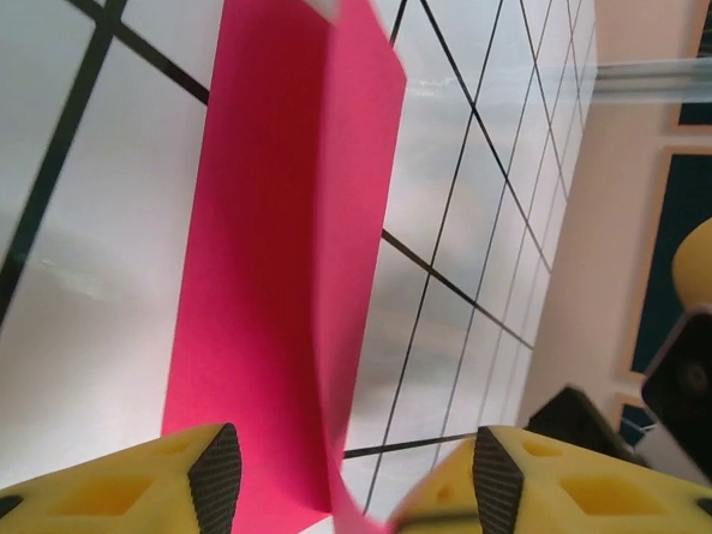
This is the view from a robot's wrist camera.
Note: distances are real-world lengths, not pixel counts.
The estimated distance from point (299, 159) to point (339, 462) is 0.135 meters.
The camera's distance to point (40, 247) comes out to 0.092 meters.
Point (339, 462) appears at a camera distance of 0.210 meters.
The picture puts point (599, 478) at a depth of 0.070 meters.
The distance between the lens and point (299, 159) is 0.153 meters.
The picture puts point (407, 408) at a depth of 0.271 meters.
As far as I can tell, point (73, 495) is 0.065 meters from the camera.
